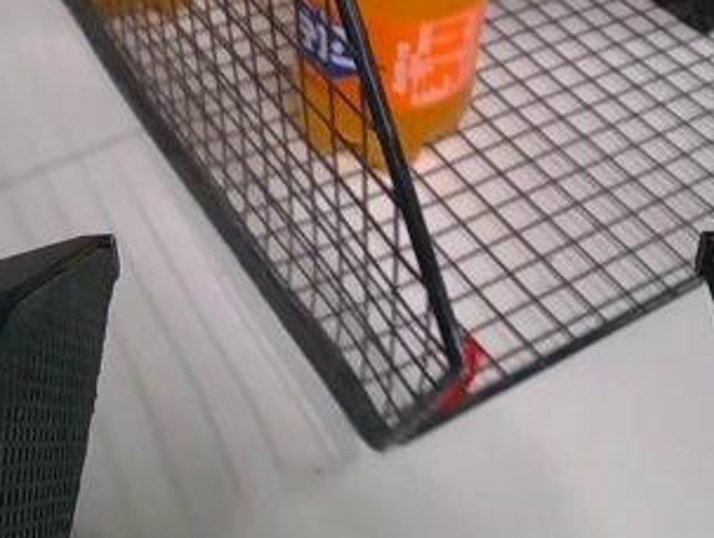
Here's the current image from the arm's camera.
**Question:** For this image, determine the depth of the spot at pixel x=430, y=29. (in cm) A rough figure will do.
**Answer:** 27 cm

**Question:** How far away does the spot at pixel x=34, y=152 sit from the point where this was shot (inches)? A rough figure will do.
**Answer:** 13 in

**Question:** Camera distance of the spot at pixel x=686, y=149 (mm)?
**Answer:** 332 mm

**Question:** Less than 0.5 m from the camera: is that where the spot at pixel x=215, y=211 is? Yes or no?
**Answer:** yes

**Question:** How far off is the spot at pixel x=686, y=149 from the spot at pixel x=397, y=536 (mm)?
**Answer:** 180 mm

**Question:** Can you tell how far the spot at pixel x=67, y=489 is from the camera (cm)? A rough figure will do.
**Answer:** 9 cm

